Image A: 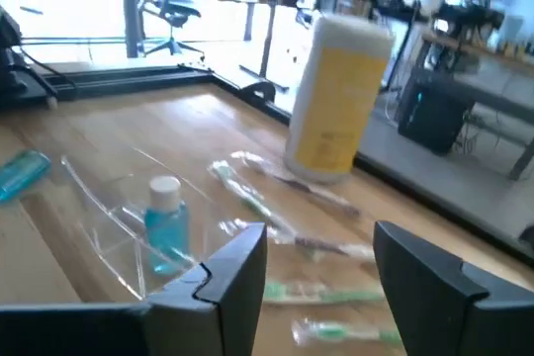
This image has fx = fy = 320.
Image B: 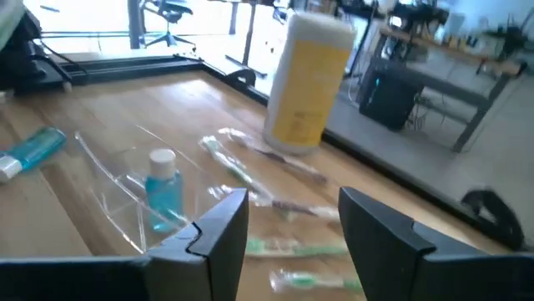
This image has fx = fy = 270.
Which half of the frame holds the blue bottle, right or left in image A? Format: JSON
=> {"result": "left"}
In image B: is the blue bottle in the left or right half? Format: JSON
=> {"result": "left"}
